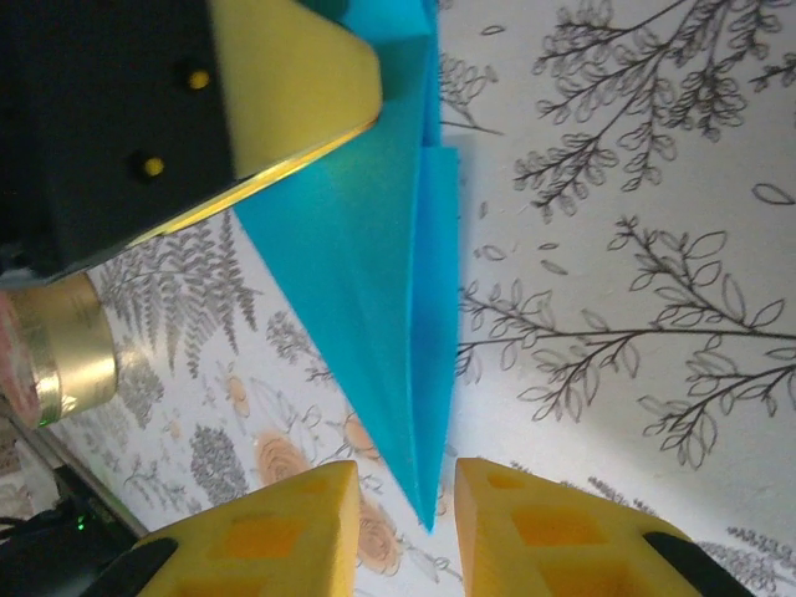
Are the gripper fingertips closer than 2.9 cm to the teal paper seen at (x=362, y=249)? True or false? False
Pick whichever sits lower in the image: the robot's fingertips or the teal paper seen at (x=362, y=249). The robot's fingertips
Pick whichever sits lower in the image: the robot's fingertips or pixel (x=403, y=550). Pixel (x=403, y=550)
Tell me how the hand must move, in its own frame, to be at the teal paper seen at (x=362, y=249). 1.1 cm left, 2.9 cm up, 5.4 cm forward
